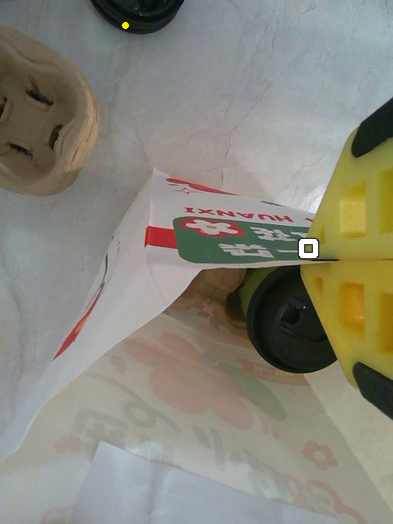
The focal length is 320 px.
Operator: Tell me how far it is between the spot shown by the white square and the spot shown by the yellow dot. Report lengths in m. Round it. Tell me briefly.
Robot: Estimated: 0.30 m.
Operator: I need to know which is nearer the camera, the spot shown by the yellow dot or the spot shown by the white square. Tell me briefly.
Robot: Going with the spot shown by the white square.
